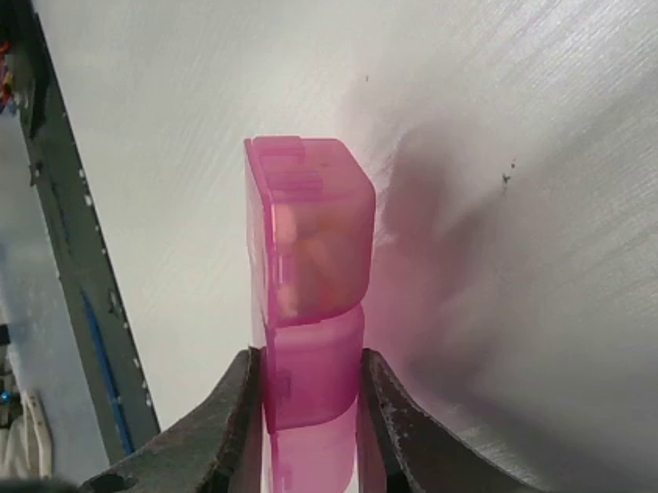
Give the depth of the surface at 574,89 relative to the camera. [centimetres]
10.2 centimetres.

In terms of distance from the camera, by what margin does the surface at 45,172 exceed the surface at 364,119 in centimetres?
29.7 centimetres.

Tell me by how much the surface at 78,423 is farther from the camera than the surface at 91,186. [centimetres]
11.9 centimetres.

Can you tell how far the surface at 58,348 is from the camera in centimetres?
51.3 centimetres.

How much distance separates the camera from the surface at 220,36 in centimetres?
20.5 centimetres.

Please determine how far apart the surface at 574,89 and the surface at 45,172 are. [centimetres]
42.4 centimetres.

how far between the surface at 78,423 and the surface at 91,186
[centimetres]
22.5 centimetres.

